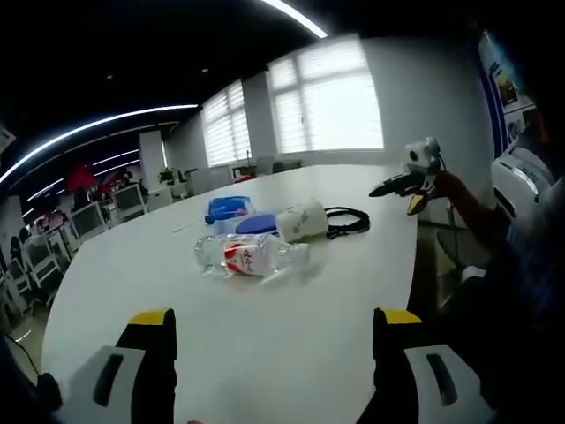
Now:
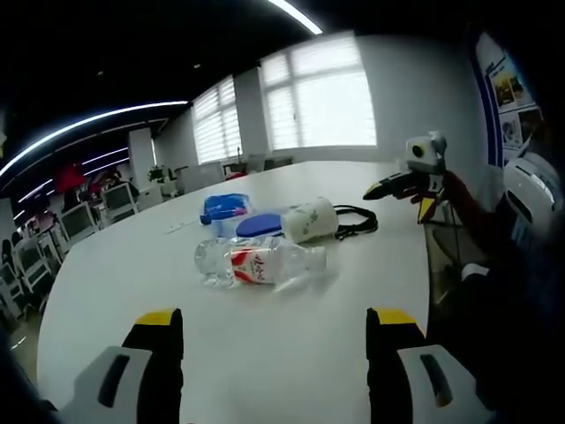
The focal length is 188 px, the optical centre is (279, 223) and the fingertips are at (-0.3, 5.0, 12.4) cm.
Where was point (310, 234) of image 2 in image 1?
[301, 233]
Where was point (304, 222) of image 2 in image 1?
[295, 222]
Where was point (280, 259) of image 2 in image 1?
[267, 254]
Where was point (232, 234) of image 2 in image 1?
[231, 232]
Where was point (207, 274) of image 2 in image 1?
[205, 266]
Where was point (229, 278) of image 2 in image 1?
[224, 270]
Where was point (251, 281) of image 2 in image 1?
[242, 272]
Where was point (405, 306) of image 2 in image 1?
[389, 301]
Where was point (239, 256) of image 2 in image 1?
[231, 249]
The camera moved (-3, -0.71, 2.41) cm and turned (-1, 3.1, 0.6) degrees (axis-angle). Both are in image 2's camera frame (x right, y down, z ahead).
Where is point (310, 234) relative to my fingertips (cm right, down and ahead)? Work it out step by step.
Match in image 1: (301, 233)
Lens distortion: small
Corrected for the turn = (301, 233) rotated by (1, -3.1, -0.6) degrees = (291, 229)
Shift in x = 291 - 310 = -19 px
Pixels from centre = 291 - 279 = 12 px
Depth = (focal length × move right - pixels from centre × move ahead) / shift = (188 × (-3) - 12 × 2.41) / (-19) = (-564 - 28.92) / (-19) = -592.92 / (-19) = 31.2 cm
Right of the camera = (x - centre x) × depth / focal length = (310 - 279) × 31.2 / 188 = 5.1 cm
Down from the camera = (y - centre y) × depth / focal length = (234 - 223) × 31.2 / 188 = 1.8 cm
Offset = (right, down, depth) - fingertips = (5.1, 1.8, 31.2) - (-0.3, 5.0, 12.4) = (5.4, -3.2, 18.8) cm
Is that point where the fingertips would close? no
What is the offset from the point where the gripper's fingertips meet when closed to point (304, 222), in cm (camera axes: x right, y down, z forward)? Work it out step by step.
Match in image 1: (295, 222)
Lens distortion: small
Corrected for the turn = (295, 222) rotated by (1, -3.1, -0.6) degrees = (285, 219)
Shift in x = 285 - 304 = -19 px
Pixels from centre = 285 - 279 = 6 px
Depth = (focal length × move right - pixels from centre × move ahead) / shift = (188 × (-3) - 6 × 2.41) / (-19) = (-564 - 14.46) / (-19) = -578.46 / (-19) = 30.4 cm
Right of the camera = (x - centre x) × depth / focal length = (304 - 279) × 30.4 / 188 = 4.0 cm
Down from the camera = (y - centre y) × depth / focal length = (222 - 223) × 30.4 / 188 = -0.2 cm
Offset = (right, down, depth) - fingertips = (4.0, -0.2, 30.4) - (-0.3, 5.0, 12.4) = (4.3, -5.2, 18.0) cm
Is that point where the fingertips would close? no
